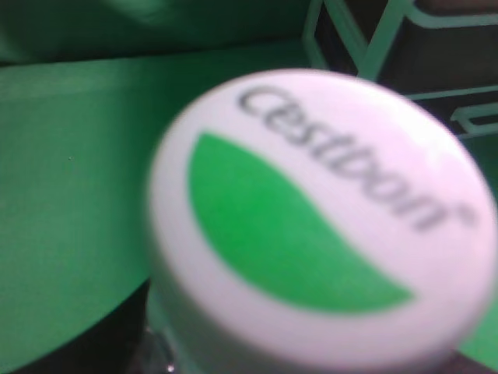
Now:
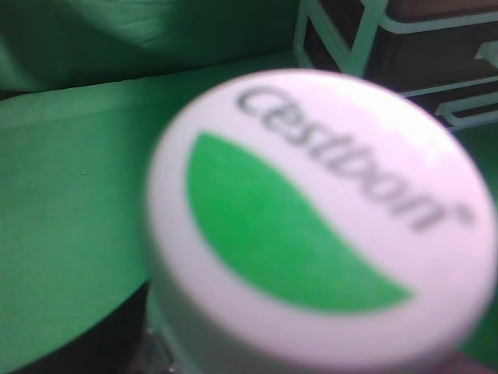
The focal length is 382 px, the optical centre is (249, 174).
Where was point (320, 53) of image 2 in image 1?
[333, 45]
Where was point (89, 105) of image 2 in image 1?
[81, 83]
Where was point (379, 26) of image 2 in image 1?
[405, 17]
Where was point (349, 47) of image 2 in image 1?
[367, 41]
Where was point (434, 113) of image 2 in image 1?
[448, 118]
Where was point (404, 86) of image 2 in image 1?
[422, 86]
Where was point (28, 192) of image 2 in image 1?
[8, 173]
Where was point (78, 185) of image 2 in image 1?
[63, 168]
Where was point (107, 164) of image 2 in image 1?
[96, 148]
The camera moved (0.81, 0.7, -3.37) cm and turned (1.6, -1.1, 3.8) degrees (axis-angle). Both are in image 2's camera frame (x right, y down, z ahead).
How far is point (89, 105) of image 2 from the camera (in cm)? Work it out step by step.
Match in image 1: (81, 83)
Lens distortion: small
Corrected for the turn = (81, 83) rotated by (-1.6, 1.1, -3.8) degrees = (85, 106)
Shift in x = 85 - 89 = -4 px, too small to triangulate
Depth by eye ≈ 57.9 cm
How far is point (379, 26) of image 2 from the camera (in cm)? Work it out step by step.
Match in image 1: (405, 17)
Lens distortion: small
Corrected for the turn = (405, 17) rotated by (-1.6, 1.1, -3.8) degrees = (401, 18)
Shift in x = 401 - 379 = 22 px
Pixels from centre = 401 - 249 = 152 px
Depth = (focal length · move right - pixels from centre · move ahead) / shift = (382 · 0.81 - 152 · (-3.37)) / 22 = (309.42 - (-512.24)) / 22 = 821.66 / 22 = 37.3 cm
